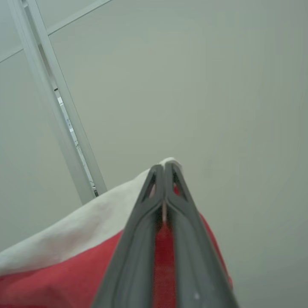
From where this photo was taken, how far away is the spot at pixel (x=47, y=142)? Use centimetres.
Approximately 59.9 centimetres
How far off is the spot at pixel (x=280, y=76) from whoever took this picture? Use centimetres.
Approximately 49.8 centimetres
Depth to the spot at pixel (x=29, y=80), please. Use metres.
Approximately 0.605 metres
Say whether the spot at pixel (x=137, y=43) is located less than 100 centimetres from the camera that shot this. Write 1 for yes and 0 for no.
1
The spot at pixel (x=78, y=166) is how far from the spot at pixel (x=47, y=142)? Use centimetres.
Approximately 11.8 centimetres
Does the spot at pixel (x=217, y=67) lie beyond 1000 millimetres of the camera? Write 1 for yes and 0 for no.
0
